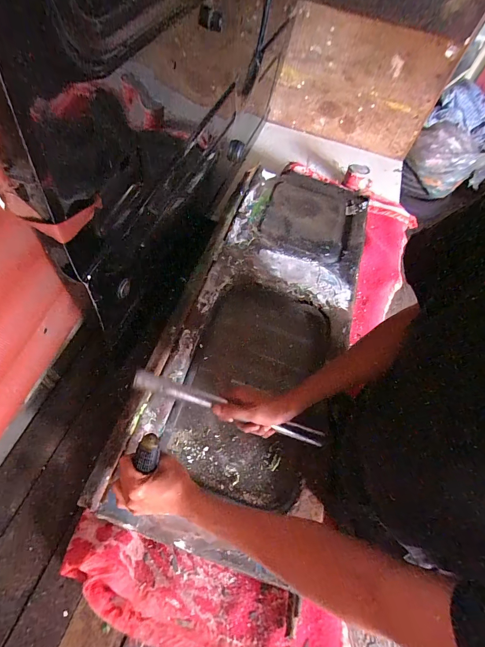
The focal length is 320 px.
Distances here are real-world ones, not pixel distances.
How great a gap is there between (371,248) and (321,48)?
27.03 inches

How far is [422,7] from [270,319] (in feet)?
3.222

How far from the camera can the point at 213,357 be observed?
0.650 m

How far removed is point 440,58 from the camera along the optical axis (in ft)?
3.280

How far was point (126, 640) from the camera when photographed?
46.5 centimetres

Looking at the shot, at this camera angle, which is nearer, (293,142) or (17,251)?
(17,251)

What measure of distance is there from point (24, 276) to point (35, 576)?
1.576ft

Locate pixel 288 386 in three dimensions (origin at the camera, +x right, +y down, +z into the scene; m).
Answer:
(0.094, 0.131, 0.654)

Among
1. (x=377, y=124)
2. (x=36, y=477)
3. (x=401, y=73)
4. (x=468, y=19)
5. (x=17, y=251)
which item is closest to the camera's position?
(x=17, y=251)

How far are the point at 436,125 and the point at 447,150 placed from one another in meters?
0.137

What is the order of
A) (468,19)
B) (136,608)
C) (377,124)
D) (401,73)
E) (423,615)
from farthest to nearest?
(377,124) → (401,73) → (468,19) → (136,608) → (423,615)

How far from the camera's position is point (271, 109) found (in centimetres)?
121.6

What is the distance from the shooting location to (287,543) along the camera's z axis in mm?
358

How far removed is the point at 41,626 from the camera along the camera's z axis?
452 millimetres

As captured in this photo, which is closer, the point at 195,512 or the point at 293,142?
the point at 195,512

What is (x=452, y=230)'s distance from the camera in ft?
6.501

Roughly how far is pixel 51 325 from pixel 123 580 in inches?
16.31

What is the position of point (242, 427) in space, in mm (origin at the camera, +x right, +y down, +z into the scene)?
(-1, 164, 490)

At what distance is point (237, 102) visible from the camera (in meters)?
0.773

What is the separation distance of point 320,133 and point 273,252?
72.8 cm

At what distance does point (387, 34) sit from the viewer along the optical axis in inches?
38.34

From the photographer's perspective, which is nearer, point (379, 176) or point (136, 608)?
point (136, 608)

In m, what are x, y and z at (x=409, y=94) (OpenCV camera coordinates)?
(0.544, -0.749, 1.091)
